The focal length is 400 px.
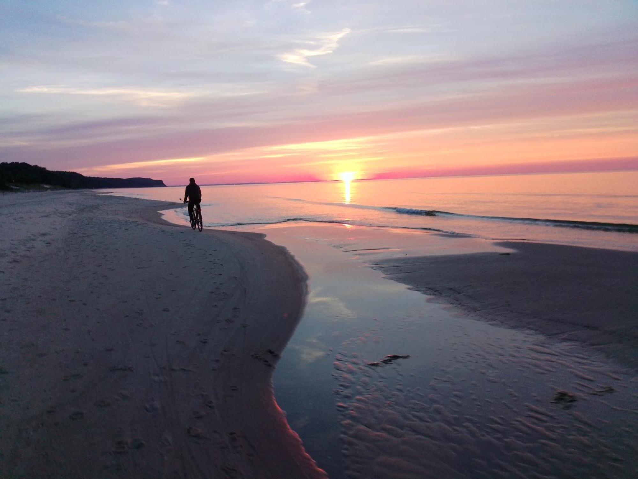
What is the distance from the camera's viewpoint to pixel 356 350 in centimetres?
643

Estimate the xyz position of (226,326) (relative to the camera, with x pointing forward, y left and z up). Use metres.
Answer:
(7.10, 1.64, -1.53)

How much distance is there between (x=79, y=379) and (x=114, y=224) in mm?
19222

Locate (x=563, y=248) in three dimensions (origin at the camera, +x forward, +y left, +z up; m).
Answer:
(14.81, -9.04, -0.35)

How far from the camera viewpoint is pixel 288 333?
7250 millimetres

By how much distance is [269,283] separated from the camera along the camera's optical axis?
34.7ft

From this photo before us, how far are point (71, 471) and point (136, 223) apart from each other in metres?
22.2

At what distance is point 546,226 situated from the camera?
24000 mm

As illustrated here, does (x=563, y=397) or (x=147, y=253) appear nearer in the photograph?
(x=563, y=397)

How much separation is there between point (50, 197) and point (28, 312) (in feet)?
201

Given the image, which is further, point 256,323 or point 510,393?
point 256,323

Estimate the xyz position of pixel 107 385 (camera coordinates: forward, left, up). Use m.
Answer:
(4.70, 2.47, -1.71)

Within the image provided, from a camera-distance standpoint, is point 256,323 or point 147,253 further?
point 147,253

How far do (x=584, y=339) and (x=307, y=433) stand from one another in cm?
498

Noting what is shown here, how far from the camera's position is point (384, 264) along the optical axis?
43.2 ft

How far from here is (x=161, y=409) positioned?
4320 millimetres

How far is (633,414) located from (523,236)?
55.6ft

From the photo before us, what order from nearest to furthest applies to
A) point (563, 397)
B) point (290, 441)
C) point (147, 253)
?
1. point (290, 441)
2. point (563, 397)
3. point (147, 253)

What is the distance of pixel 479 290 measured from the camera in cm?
967

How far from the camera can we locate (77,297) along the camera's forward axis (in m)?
7.85

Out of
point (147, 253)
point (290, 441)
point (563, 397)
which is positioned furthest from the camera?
point (147, 253)

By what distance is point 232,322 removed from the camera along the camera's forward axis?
7320 mm

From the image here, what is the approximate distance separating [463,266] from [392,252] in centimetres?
346
